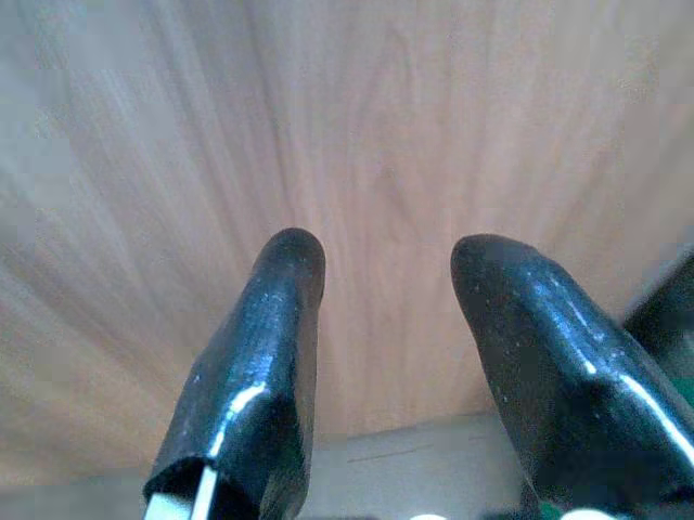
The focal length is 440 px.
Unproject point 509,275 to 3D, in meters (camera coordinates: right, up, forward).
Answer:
(0.027, -0.004, 0.071)

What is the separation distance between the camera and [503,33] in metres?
0.190

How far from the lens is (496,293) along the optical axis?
74mm

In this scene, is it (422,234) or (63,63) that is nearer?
(63,63)

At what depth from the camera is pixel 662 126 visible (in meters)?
0.243

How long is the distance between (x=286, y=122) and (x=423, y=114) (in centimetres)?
6.9

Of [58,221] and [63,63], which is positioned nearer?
[63,63]

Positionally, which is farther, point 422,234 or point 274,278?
point 422,234

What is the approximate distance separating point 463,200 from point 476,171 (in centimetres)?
2.4

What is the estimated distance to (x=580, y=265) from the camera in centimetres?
35.5

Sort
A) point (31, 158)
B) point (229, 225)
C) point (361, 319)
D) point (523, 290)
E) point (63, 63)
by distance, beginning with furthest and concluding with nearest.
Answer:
point (361, 319) → point (229, 225) → point (31, 158) → point (63, 63) → point (523, 290)

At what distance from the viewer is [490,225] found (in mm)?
295

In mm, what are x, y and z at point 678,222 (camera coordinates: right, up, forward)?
(247, 23, 322)

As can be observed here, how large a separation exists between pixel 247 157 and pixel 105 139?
0.067 m

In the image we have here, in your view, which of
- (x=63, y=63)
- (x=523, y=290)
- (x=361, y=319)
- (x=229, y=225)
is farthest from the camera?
(x=361, y=319)

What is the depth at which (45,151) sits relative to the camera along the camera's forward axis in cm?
20.9

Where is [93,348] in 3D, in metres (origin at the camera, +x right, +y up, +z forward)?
(-0.215, -0.080, 0.364)

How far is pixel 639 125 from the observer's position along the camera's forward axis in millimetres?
240

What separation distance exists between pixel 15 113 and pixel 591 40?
264 millimetres

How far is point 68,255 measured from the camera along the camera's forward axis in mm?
268

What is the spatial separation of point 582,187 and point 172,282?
0.922ft

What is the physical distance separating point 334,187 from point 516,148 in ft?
0.345

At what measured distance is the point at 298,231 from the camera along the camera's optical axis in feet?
0.319
